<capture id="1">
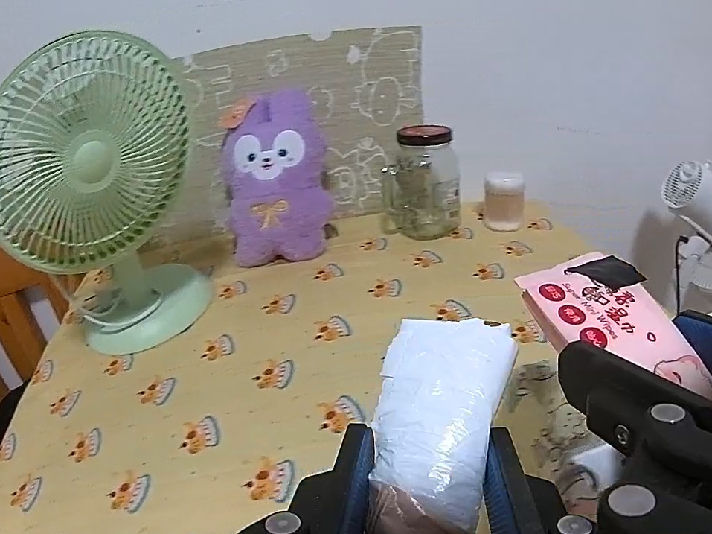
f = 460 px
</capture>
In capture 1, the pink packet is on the right.
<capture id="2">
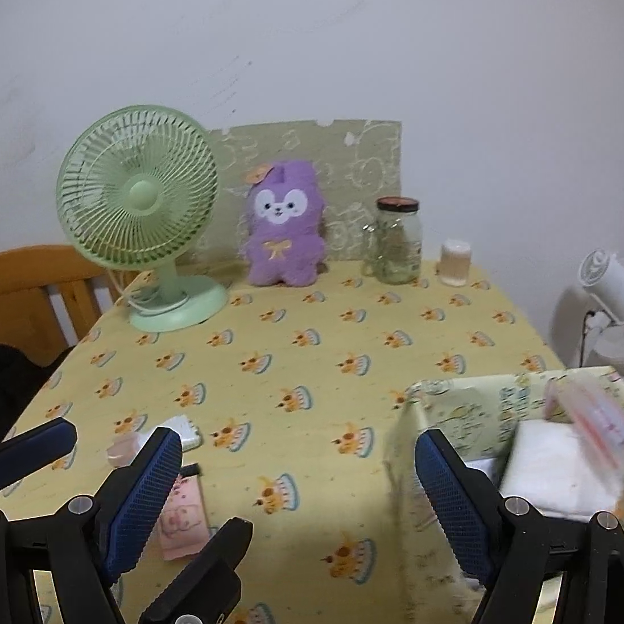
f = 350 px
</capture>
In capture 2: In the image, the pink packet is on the left.
